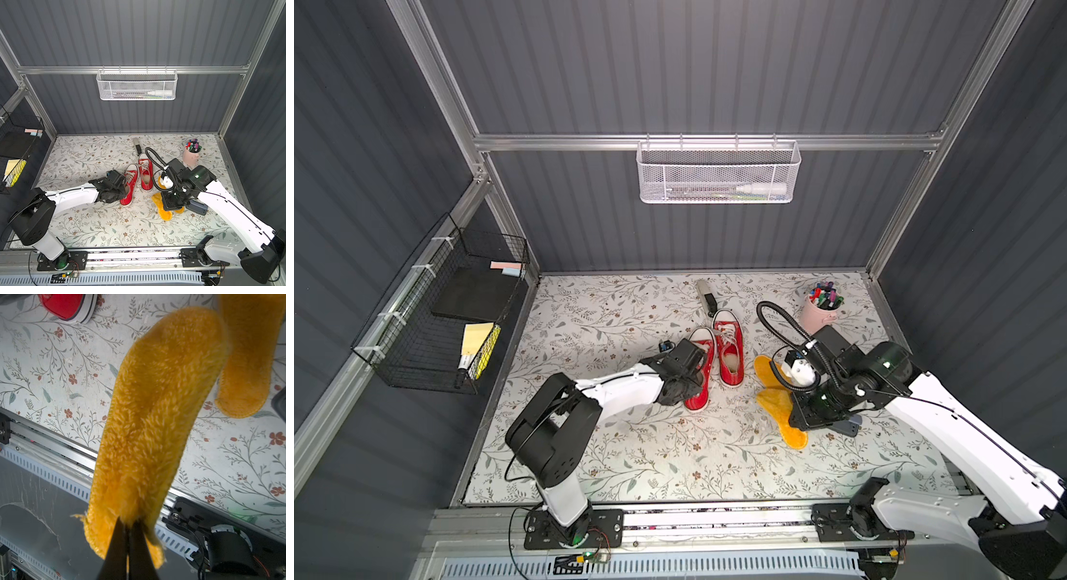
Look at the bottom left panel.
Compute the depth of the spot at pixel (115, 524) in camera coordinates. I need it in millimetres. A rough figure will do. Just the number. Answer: 82
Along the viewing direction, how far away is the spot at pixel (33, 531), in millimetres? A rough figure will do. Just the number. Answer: 467
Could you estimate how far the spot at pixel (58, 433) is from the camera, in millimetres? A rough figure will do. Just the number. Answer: 331
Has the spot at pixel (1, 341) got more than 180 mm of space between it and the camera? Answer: yes
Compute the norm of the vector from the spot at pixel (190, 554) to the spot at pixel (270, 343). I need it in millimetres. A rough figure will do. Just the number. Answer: 355
